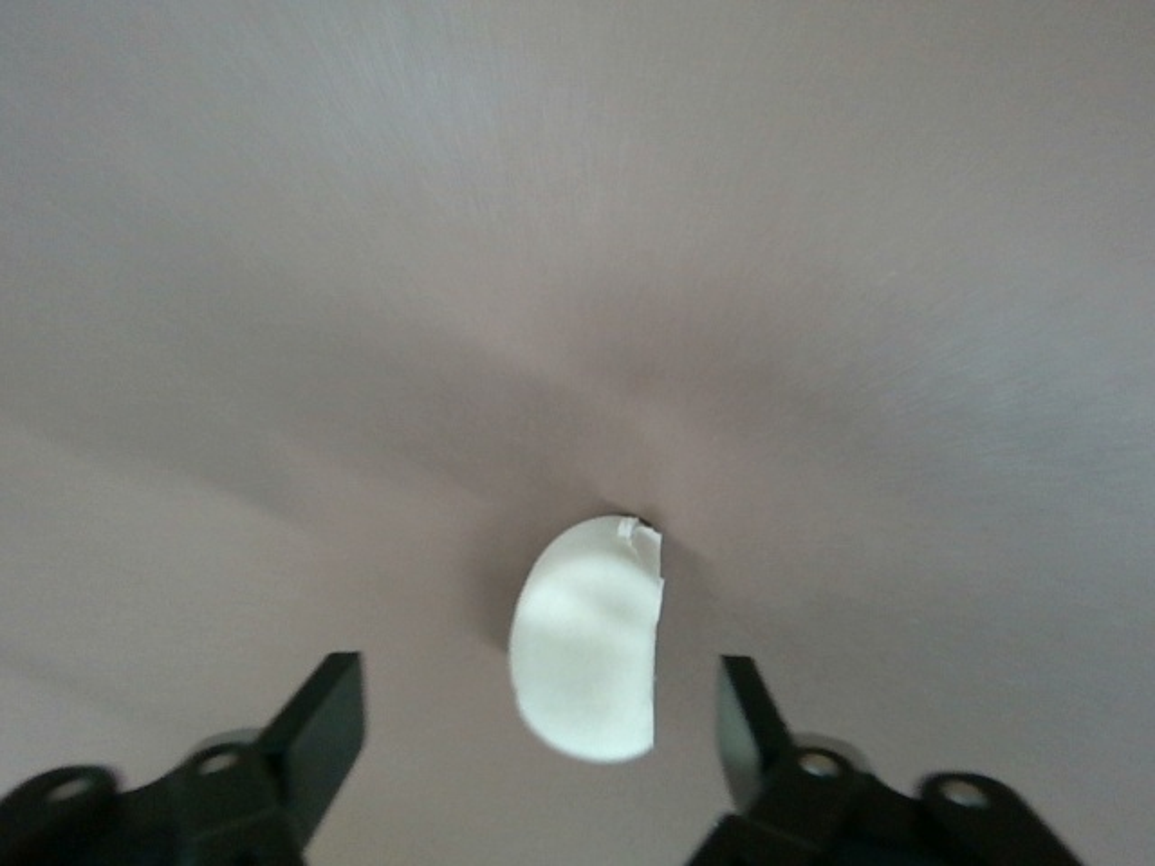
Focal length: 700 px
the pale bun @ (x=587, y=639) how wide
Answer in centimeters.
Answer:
Somewhere near 4.0 centimeters.
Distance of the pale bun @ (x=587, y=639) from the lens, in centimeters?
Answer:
Depth: 19.1 centimeters.
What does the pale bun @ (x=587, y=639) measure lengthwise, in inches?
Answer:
It's 2.7 inches long.
